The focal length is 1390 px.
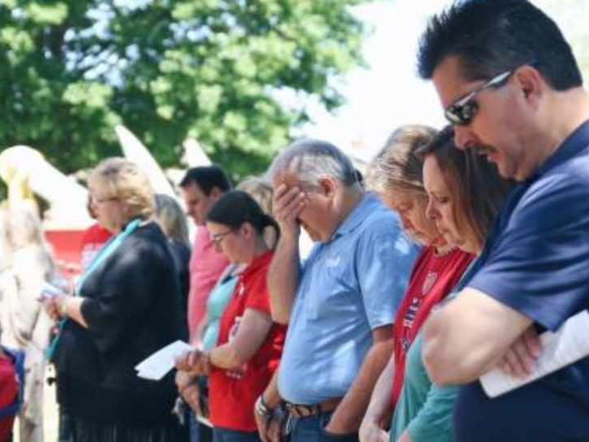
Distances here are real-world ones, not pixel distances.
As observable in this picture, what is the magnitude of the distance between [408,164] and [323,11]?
22958 millimetres

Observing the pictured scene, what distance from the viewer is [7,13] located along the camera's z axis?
83.5 ft

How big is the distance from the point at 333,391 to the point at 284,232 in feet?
2.28

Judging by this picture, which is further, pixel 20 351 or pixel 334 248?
pixel 20 351

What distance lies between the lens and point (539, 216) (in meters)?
2.68

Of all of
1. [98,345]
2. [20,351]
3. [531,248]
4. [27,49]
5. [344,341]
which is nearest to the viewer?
[531,248]

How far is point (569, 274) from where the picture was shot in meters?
2.64

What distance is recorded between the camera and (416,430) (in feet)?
11.3

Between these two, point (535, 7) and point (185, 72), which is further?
point (185, 72)

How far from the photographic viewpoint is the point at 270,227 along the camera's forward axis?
243 inches

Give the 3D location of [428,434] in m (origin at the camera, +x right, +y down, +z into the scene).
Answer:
(0.33, 0.53, 3.42)

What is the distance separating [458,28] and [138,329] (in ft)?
14.1

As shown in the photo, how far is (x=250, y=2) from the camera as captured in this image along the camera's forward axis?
2600 cm

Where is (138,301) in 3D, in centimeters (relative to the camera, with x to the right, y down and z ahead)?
(-77, 39, 682)

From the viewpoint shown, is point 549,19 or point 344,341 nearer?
point 549,19

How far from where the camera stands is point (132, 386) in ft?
22.5

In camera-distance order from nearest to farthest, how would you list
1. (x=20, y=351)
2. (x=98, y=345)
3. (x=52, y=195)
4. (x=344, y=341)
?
(x=344, y=341), (x=98, y=345), (x=20, y=351), (x=52, y=195)

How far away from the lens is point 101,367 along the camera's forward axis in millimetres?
6874

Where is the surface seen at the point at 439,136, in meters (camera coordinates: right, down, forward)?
(0.37, -0.21, 3.51)

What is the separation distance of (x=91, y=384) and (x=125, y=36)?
19619 mm

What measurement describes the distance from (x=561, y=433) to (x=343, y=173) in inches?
99.0

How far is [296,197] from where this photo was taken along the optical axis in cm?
509

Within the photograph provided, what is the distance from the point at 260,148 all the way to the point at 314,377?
21.1 meters
